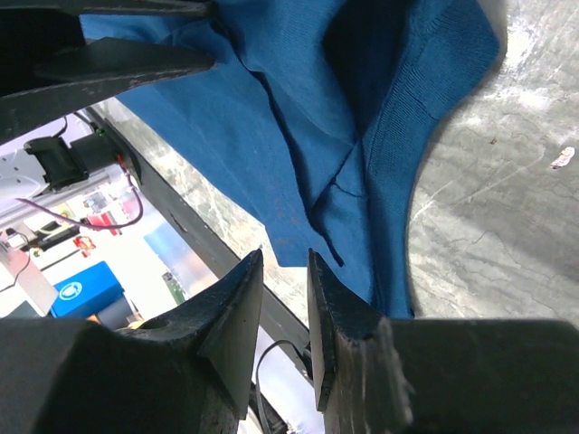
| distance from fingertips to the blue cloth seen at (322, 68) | 7.6 centimetres. |
